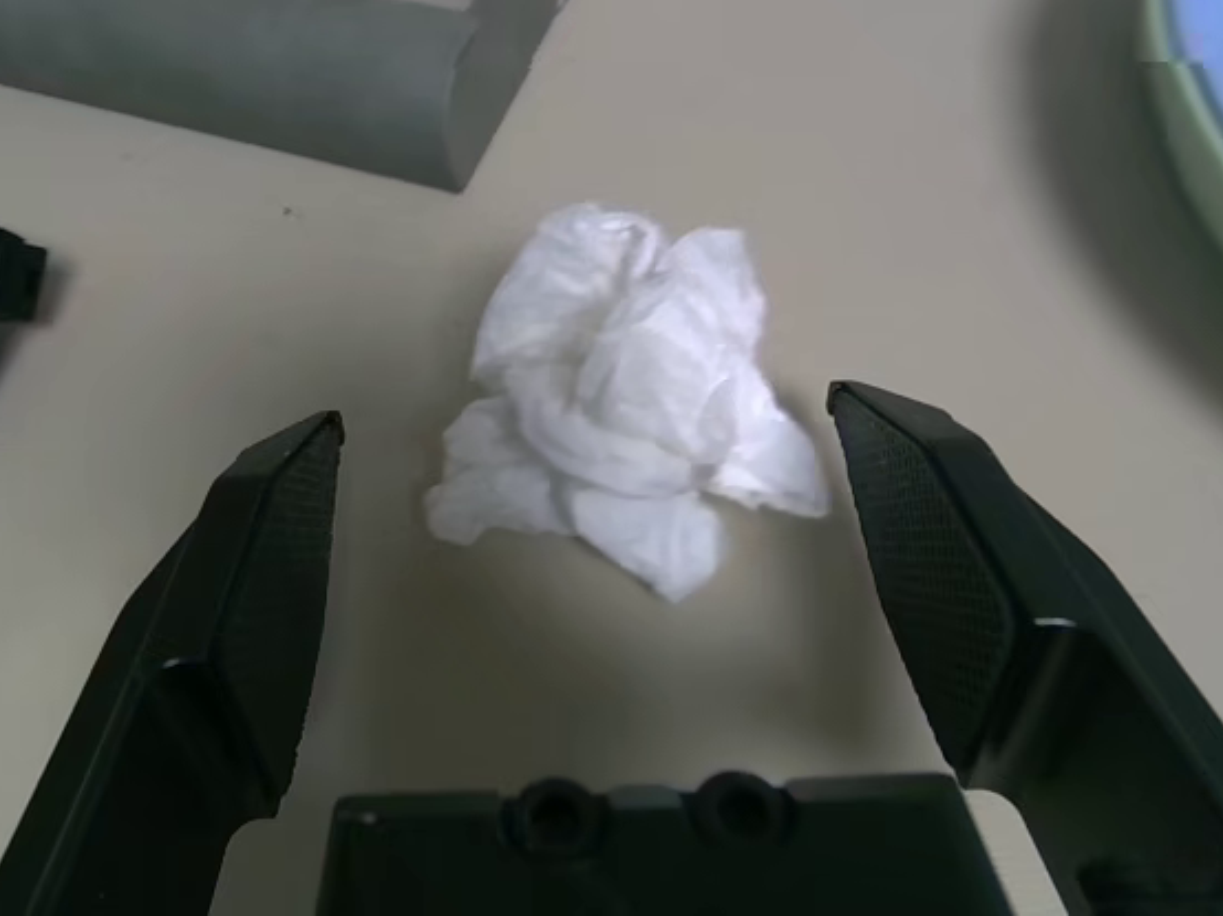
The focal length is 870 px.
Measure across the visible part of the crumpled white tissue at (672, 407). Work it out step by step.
Actual size ≈ 5.4 cm
Opposite edges: (472, 354), (813, 445)
Size in the image = √((813 − 472)² + (445 − 354)²) = 353 px
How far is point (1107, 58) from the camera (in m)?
0.175
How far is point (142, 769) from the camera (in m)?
0.074
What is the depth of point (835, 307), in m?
0.150
